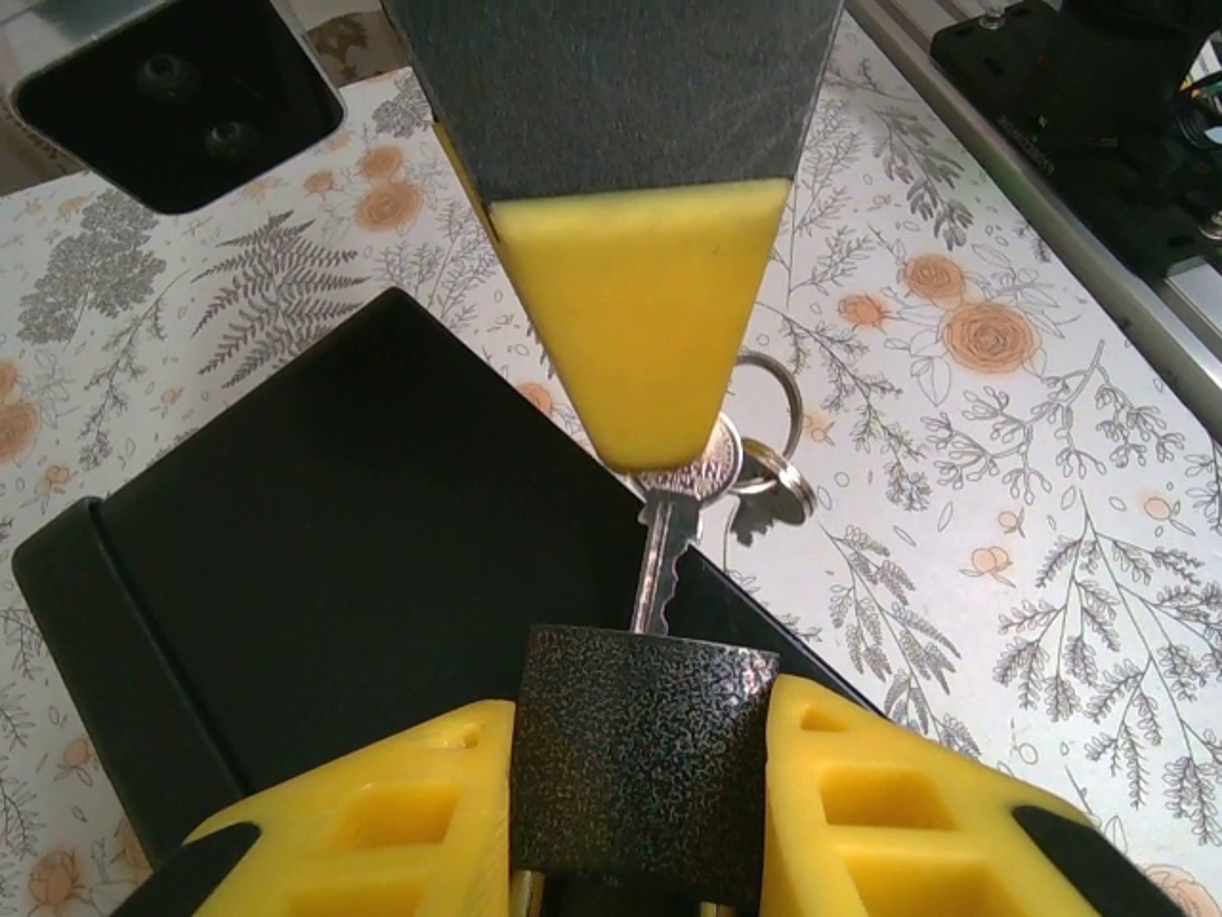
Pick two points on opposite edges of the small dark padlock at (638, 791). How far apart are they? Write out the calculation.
Real span: about 2.7 cm
Opposite edges: (630, 881), (653, 636)
Apparent span = sqrt((653 - 630)^2 + (881 - 636)^2) = 246 px
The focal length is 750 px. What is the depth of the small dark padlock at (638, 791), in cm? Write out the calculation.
Distance from the camera = focal length * real span / apparent span = 750 * 2.7 / 246 = 8.2 cm
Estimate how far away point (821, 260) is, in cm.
36.5
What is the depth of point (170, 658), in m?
0.123
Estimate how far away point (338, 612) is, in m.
0.124
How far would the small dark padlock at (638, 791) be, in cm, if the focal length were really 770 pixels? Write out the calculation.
Distance from the camera = focal length * real span / apparent span = 770 * 2.7 / 246 = 8.5 cm
